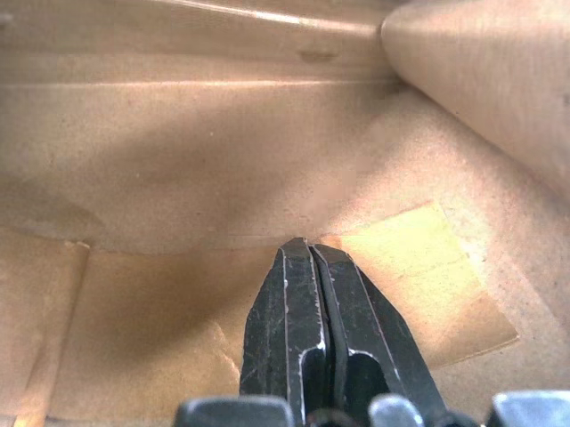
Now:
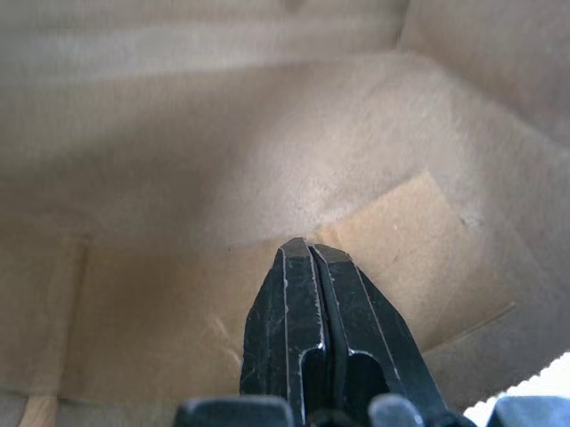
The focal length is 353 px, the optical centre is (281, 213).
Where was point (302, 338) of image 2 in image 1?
on the gripper
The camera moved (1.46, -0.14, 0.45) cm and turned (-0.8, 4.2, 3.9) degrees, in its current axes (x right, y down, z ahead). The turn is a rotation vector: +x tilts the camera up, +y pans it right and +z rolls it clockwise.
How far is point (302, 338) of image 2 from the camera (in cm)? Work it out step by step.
Same point in image 1: it moves with the camera, so can't triangulate
Depth by eye ~ 6.1 cm
